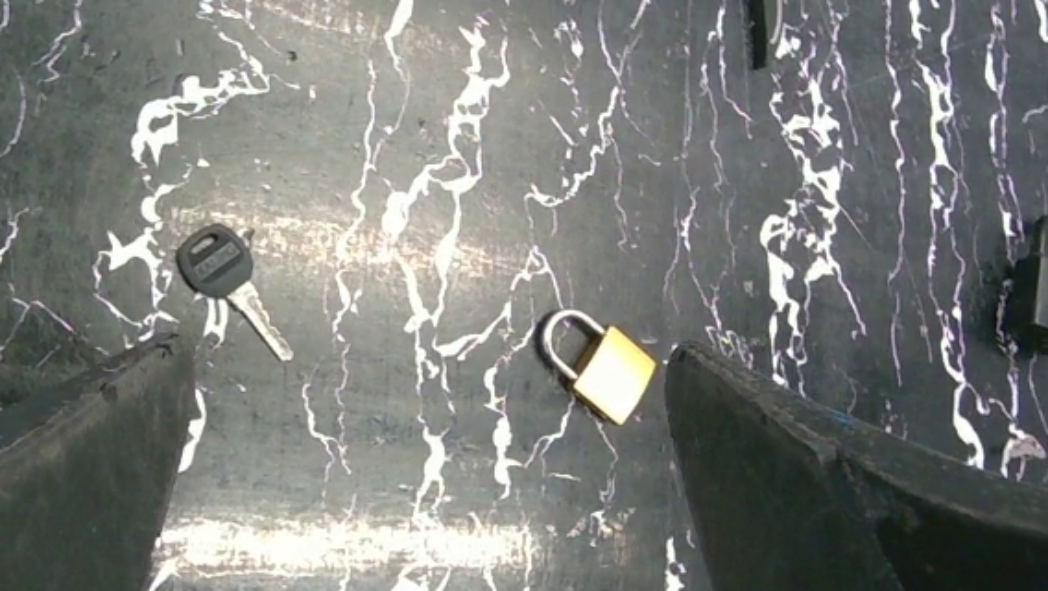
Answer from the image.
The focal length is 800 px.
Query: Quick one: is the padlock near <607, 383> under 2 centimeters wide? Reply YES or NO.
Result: NO
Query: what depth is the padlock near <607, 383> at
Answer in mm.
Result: 371 millimeters
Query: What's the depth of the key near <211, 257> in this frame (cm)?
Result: 32.0 centimeters
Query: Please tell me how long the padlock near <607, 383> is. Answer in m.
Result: 0.055 meters
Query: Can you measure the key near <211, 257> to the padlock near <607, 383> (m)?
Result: 0.186 meters
